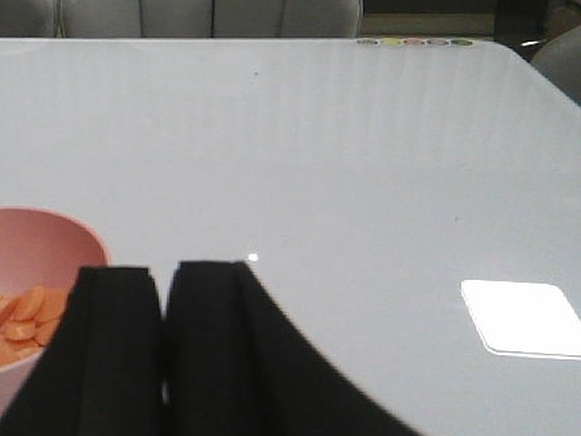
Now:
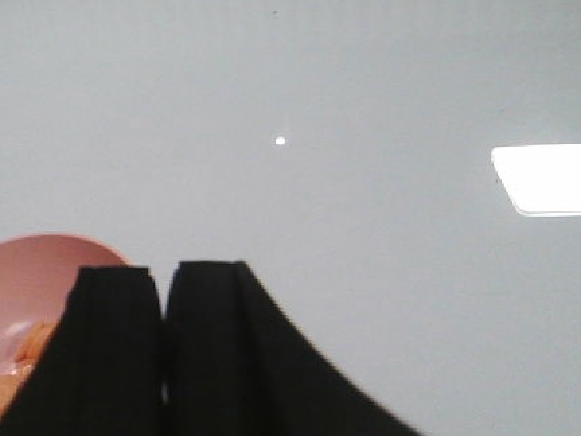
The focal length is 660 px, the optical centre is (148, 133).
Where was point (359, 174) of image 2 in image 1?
[327, 203]
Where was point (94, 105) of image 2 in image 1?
[76, 131]
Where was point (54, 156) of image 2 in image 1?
[31, 168]
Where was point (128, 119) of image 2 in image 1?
[107, 144]
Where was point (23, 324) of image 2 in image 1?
out of view
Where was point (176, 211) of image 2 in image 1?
[146, 221]
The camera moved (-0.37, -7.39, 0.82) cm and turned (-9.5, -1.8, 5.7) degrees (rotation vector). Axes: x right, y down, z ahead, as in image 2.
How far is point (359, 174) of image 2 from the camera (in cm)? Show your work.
Match in image 1: (327, 203)
Lens distortion: small
Corrected for the turn = (327, 203) rotated by (9.5, 1.8, -5.7) degrees = (350, 74)
Shift in y = 74 − 174 = -100 px
Pixels from centre = 74 − 133 = -59 px
Depth = (focal length × move down − pixels from centre × move ahead) / shift = (660 × (-7.39) − (-59) × 0.82) / (-100) = (-4877.4 − (-48.38)) / (-100) = -4829.02 / (-100) = 48.3 cm
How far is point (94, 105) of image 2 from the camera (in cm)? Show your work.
Match in image 1: (76, 131)
Lens distortion: small
Corrected for the turn = (76, 131) rotated by (9.5, 1.8, -5.7) degrees = (91, 27)
Shift in y = 27 − 105 = -78 px
Pixels from centre = 27 − 133 = -106 px
Depth = (focal length × move down − pixels from centre × move ahead) / shift = (660 × (-7.39) − (-106) × 0.82) / (-78) = (-4877.4 − (-86.92)) / (-78) = -4790.48 / (-78) = 61.4 cm
